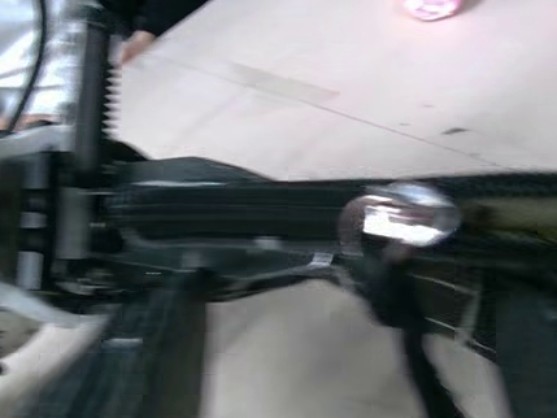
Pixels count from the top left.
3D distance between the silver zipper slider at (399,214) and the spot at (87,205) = 9.4 centimetres
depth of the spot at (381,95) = 36.7 centimetres
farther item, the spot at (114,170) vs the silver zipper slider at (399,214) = The spot at (114,170)
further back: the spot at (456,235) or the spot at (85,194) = The spot at (85,194)
